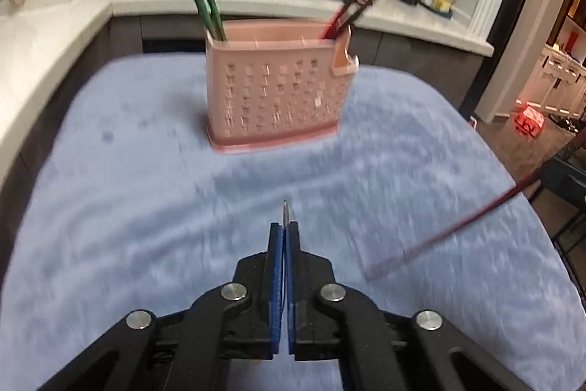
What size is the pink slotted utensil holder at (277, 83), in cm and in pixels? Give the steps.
Actual size ≈ 16.2 cm
Edge pixels: (281, 19), (284, 145)
Size in the image = √((284 − 281)² + (145 − 19)²) = 126 px
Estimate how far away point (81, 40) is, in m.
0.499
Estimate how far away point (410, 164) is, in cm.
40.9
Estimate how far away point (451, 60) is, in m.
1.006
